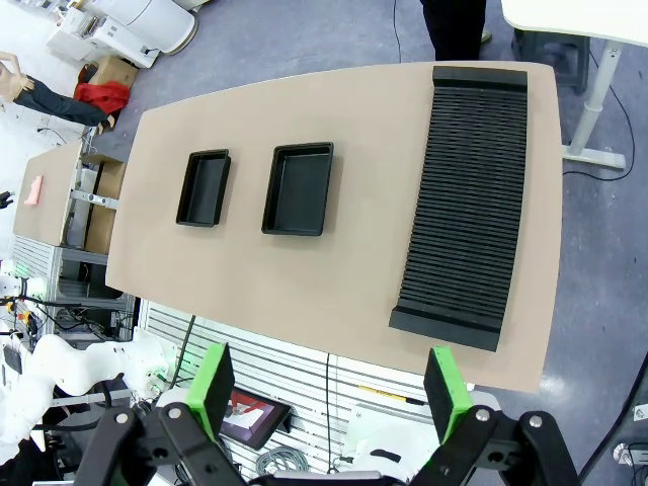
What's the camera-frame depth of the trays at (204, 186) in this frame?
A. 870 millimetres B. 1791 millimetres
A.
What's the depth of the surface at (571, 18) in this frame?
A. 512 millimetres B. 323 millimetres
A.
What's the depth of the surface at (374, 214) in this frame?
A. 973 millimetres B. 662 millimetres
B.
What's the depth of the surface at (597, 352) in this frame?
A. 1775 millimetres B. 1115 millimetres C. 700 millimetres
B.
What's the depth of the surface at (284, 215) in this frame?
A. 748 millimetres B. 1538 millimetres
A.
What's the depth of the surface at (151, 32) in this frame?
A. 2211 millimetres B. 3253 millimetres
A.
